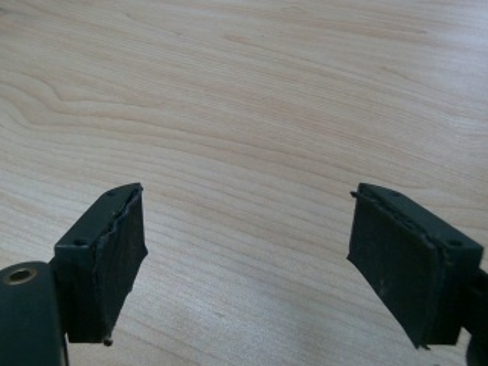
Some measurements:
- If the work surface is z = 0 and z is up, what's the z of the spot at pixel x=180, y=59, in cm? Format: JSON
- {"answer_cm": 0.0}
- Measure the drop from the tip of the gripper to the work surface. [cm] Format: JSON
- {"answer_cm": 4.5}
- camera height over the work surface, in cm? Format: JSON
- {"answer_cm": 14.0}
